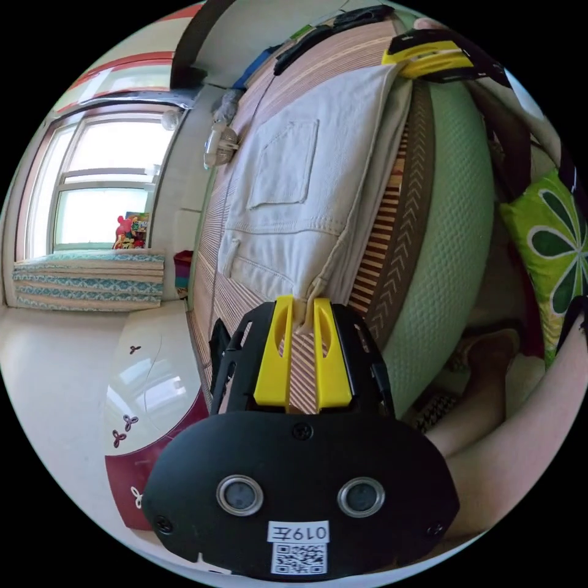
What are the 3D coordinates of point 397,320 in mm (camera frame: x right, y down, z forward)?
(124, 28, 194)

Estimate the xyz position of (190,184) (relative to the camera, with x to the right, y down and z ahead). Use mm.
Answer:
(-1264, -1332, 1541)

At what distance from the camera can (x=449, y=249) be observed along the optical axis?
152 millimetres

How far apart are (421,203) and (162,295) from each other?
2.540 metres

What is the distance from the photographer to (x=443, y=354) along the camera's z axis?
174 millimetres

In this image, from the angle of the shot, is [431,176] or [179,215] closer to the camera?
[431,176]

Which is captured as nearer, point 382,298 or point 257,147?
point 382,298

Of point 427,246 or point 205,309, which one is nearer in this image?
point 427,246

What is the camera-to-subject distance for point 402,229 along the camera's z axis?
0.186 metres

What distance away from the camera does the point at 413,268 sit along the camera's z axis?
17.9cm

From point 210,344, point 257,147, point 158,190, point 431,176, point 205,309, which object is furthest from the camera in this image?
point 158,190

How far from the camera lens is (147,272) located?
161.7cm

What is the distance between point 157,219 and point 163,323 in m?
1.237

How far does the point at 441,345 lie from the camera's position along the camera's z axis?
0.556ft

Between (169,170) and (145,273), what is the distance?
49.90 inches

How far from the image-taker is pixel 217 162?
936mm

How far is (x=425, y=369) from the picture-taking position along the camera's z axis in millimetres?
182

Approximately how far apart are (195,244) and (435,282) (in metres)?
2.185

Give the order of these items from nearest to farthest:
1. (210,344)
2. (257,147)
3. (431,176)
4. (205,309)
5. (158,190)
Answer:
(431,176) → (257,147) → (210,344) → (205,309) → (158,190)

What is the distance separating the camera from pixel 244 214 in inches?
13.64

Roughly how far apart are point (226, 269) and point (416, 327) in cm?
35.1

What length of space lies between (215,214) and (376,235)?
3.680 ft

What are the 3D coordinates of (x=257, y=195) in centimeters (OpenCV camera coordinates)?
(-8.6, -21.8, 32.4)
